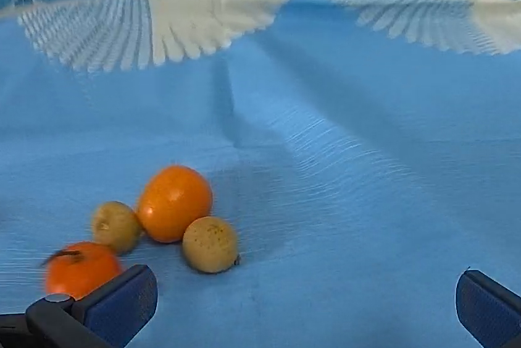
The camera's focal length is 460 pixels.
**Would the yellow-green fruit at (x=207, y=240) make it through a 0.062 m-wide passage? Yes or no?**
yes

